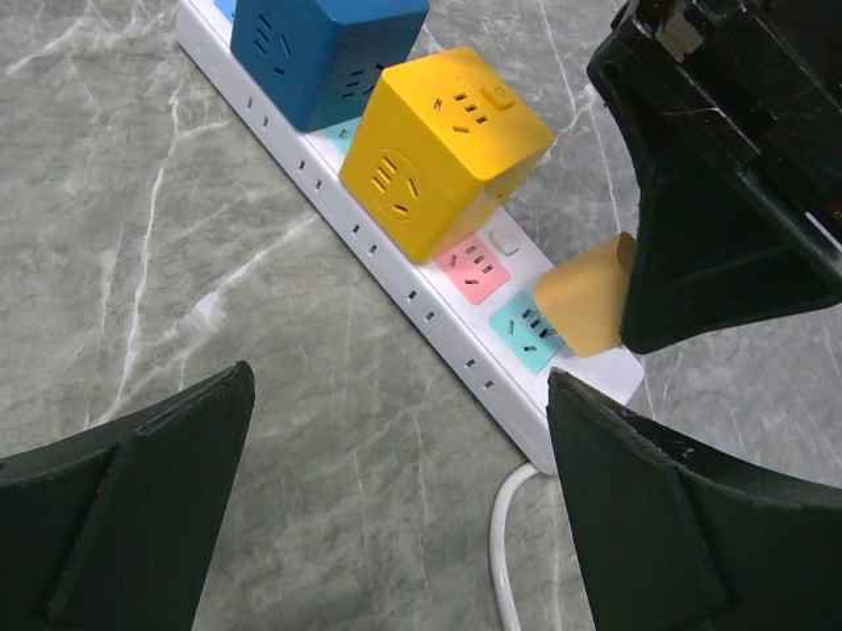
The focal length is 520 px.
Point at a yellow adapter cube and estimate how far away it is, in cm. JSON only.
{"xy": [449, 141], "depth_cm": 18.9}
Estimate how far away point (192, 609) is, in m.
0.11
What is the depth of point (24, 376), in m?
0.18
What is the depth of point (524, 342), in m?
0.24
